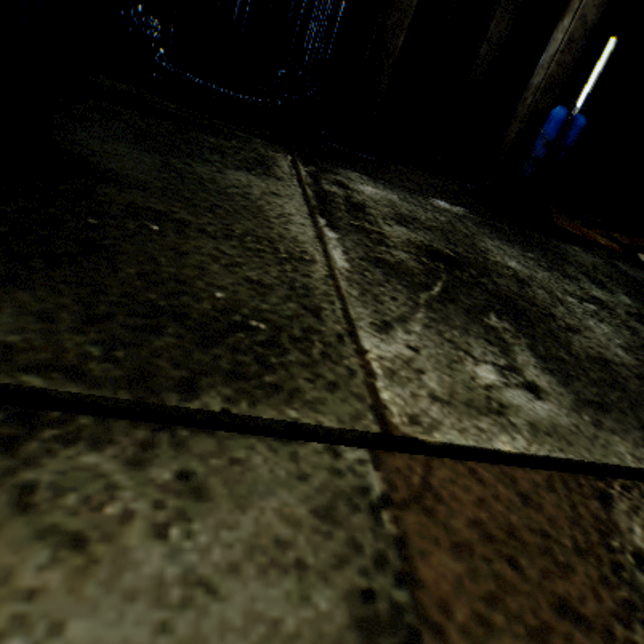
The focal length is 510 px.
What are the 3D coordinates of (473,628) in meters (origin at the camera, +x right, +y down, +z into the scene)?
(0.40, 0.80, 1.29)

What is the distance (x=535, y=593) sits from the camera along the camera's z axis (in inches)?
56.7

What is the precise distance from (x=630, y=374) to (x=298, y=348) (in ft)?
7.77

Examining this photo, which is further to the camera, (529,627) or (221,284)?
(221,284)

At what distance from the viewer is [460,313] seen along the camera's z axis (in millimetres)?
3089

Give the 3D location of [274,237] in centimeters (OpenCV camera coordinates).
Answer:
(-27, -50, 311)

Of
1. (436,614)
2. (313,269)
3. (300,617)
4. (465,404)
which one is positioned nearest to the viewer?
(300,617)

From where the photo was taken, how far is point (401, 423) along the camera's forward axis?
1.94 m

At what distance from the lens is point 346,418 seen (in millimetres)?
1863

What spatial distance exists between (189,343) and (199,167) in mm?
2184

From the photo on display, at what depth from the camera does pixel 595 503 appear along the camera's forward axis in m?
1.89

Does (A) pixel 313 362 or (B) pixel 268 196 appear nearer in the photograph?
(A) pixel 313 362

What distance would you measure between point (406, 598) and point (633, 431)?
1.85 metres

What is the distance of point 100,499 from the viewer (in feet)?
4.28

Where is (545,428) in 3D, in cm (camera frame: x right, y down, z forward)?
(103, 49, 225)

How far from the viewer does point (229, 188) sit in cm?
360

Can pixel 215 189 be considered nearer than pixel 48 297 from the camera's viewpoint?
No

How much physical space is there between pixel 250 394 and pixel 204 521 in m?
0.54

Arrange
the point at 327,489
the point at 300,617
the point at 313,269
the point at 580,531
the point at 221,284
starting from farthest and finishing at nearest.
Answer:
the point at 313,269 > the point at 221,284 > the point at 580,531 > the point at 327,489 > the point at 300,617

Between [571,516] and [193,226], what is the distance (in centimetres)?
228

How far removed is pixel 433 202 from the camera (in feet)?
18.1

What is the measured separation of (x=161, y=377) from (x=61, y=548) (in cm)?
65

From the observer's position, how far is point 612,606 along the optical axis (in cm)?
148
